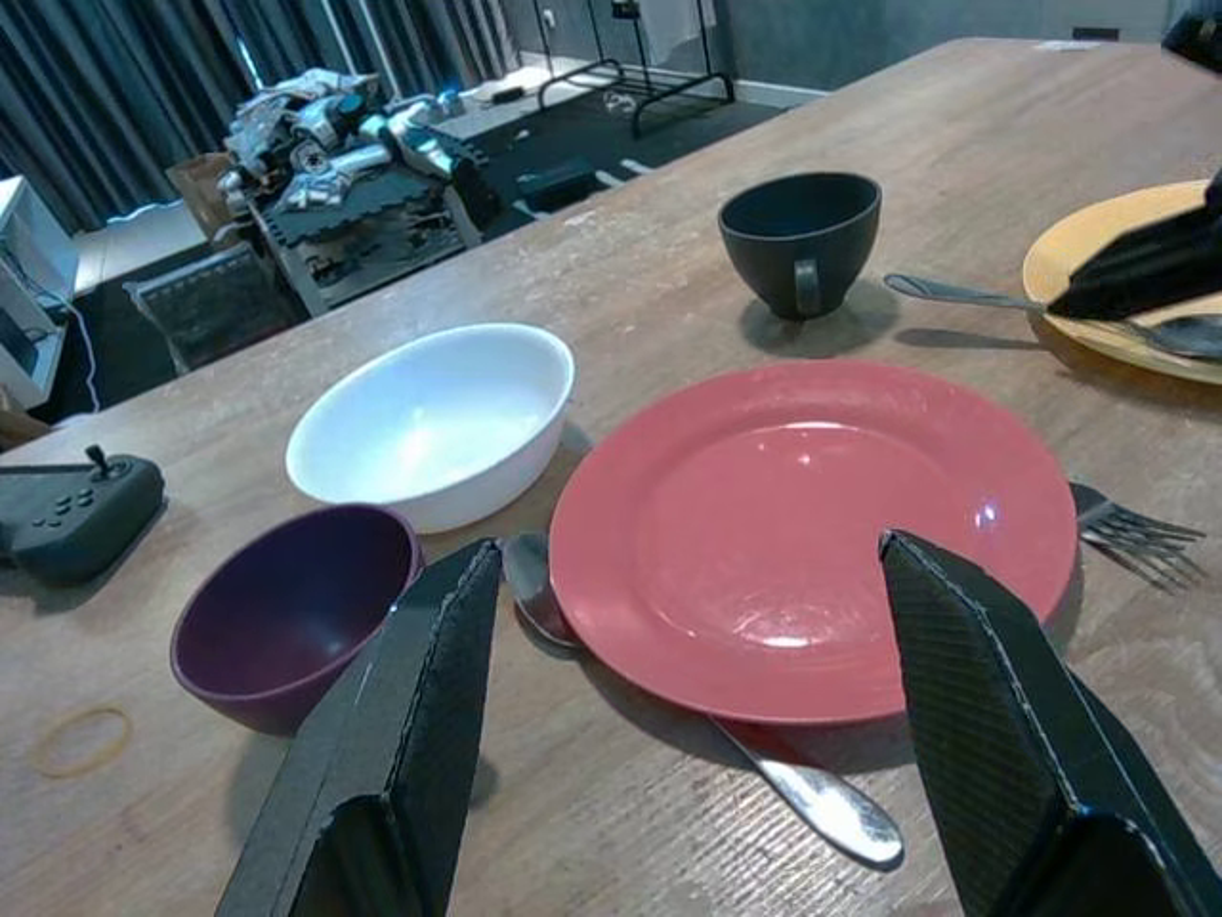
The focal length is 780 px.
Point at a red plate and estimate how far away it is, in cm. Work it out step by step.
Position in the image: (718, 574)
Edge pixels: (550, 542), (1075, 542)
Size in pixels = 1075 - 550 = 525 px
True size ≈ 21.0 cm
Depth = focal length · true size / size in pixels = 780 · 21.0 / 525 = 31.2 cm
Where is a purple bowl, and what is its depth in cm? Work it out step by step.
Position in the image: (270, 631)
Edge pixels: (210, 704), (373, 507)
Size in pixels = √((373 - 210)² + (704 - 507)²) = 256 px
True size ≈ 9.7 cm
Depth = focal length · true size / size in pixels = 780 · 9.7 / 256 = 29.6 cm
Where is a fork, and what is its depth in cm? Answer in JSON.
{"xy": [1148, 545], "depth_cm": 29.4}
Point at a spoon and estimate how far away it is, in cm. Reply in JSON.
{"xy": [829, 803], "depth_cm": 24.7}
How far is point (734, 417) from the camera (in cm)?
40.2
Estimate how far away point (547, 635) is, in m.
0.33
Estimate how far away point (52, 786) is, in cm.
33.7
